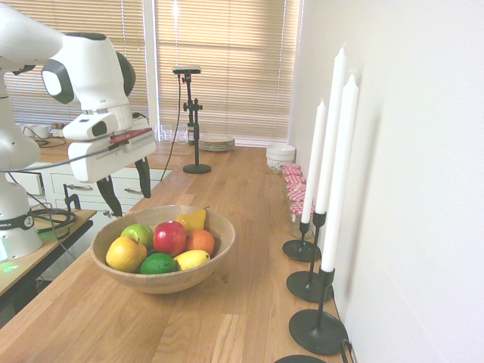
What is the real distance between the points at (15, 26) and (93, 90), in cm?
30.5
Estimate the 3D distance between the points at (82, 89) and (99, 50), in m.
0.076
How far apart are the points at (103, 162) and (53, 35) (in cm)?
36.3
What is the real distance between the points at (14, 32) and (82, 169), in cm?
38.5
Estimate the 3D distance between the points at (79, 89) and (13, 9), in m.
0.351
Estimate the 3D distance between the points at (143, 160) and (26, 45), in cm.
36.5
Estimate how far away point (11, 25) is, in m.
0.645
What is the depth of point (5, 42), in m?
0.651
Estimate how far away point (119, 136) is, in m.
0.584
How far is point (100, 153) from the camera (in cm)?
56.5
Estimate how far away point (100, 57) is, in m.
0.523
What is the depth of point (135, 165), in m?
0.672
